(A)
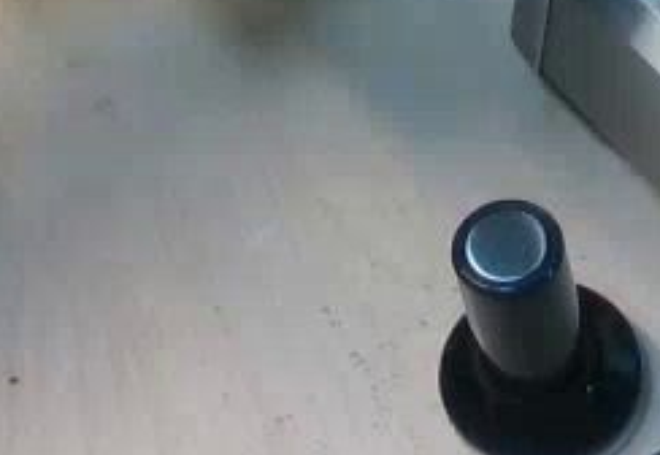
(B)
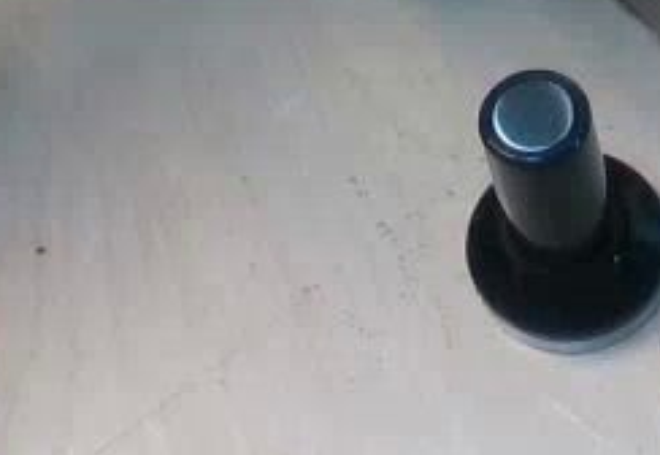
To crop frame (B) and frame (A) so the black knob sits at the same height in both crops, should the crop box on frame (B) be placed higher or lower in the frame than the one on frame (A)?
higher

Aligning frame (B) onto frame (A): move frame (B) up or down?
down

